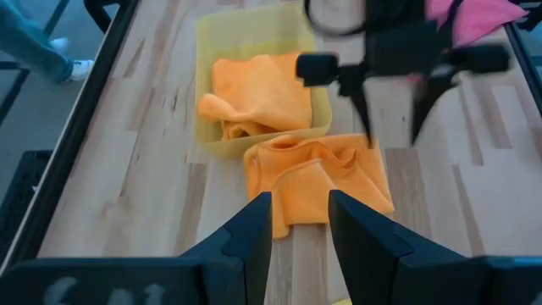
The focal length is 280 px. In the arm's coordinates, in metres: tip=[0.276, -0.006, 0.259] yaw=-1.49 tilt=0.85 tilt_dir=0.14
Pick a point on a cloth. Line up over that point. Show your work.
Cloth: pixel (296, 169)
Spot straight below the gripper: (297, 272)
Offset right in the image ≈ 0.004 m
Offset up in the image ≈ 0.111 m
Image right, in the arm's axes = (cos(yaw), sin(yaw)) = (cos(-1.49), sin(-1.49)) = (0.081, -0.997)
Image up, in the arm's axes = (-sin(yaw), cos(yaw)) = (0.997, 0.081)
Move = offset right × image right + offset up × image up = 0.004 × (0.081, -0.997) + 0.111 × (0.997, 0.081) = (0.111, 0.005) m
New position = tip + move = (0.276, -0.006) + (0.111, 0.005) = (0.387, -0.001) m
Length of the move = √(0.111² + 0.005²) = 0.111 m
Already lined up (within 0.02 m)? 0.111 ≥ 0.02, so no
